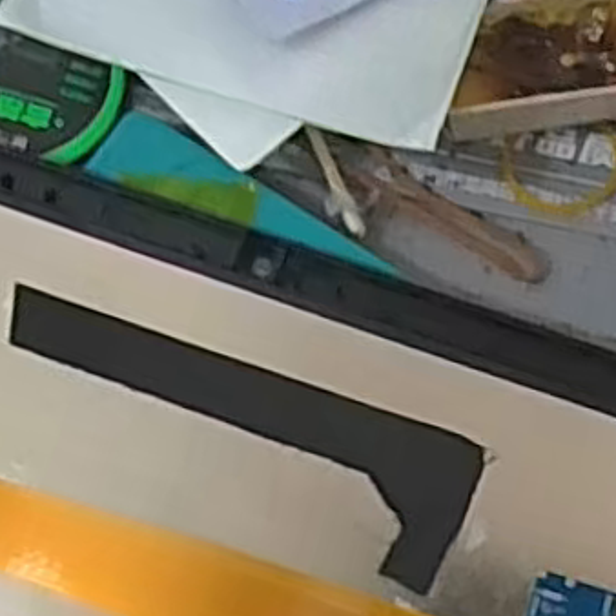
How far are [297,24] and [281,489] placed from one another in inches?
3.18

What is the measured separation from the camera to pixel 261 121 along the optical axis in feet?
0.644

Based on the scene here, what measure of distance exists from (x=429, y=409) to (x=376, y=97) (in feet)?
0.180

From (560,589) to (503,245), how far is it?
0.065 meters

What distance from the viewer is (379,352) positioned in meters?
0.184

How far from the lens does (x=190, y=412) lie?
0.186 m

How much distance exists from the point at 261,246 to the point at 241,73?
3.1cm

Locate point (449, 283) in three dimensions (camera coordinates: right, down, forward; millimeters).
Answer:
(26, -5, 203)

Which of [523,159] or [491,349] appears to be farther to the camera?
[523,159]

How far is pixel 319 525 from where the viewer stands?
17.8 cm

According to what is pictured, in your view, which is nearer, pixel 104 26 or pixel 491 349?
pixel 491 349

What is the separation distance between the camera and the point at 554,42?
201 millimetres

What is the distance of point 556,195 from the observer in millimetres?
206

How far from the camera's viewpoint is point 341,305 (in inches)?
7.49

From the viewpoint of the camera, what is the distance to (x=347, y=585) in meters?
0.174

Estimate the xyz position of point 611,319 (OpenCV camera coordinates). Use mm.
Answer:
(56, 2, 199)

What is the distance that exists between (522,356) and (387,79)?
0.176 ft

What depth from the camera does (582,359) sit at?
0.599 ft

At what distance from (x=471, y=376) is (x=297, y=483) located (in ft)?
0.108

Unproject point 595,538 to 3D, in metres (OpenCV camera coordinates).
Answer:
(0.045, 0.036, 0.171)

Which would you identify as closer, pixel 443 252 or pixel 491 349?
pixel 491 349
